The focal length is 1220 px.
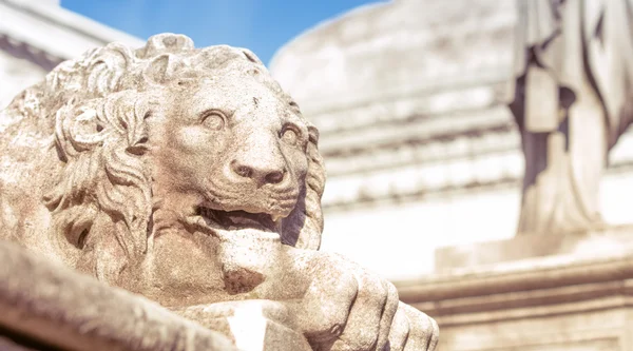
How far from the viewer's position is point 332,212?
1437 cm

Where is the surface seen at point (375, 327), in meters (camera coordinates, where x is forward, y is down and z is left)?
(2.50, 0.31, -0.12)

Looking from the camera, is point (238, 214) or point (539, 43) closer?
point (238, 214)

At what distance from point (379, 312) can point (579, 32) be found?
4640mm

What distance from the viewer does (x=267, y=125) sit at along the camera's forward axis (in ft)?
8.70

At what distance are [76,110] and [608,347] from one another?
10.5 feet

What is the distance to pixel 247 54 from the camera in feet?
9.53

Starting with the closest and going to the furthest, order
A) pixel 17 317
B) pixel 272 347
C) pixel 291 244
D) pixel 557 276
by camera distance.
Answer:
pixel 17 317 < pixel 272 347 < pixel 291 244 < pixel 557 276

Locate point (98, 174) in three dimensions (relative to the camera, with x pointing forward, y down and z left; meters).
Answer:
(2.66, 0.00, 0.48)

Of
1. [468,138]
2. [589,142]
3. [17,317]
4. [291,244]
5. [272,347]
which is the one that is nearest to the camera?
[17,317]

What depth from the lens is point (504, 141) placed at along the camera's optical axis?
1377cm

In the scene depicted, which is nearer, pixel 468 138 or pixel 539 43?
pixel 539 43

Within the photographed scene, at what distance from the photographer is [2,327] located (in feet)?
5.53

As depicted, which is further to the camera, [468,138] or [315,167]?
[468,138]

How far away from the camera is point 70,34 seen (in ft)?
46.4

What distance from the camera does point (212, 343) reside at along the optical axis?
2.05m

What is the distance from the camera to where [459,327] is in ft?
18.3

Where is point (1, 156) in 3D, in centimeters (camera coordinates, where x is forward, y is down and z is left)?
(284, -4, 73)

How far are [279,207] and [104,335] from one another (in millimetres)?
863

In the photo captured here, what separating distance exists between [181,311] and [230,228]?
0.24 meters

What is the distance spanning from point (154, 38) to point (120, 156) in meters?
0.47

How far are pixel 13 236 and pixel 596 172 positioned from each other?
4621 millimetres

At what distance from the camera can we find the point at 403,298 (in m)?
5.67
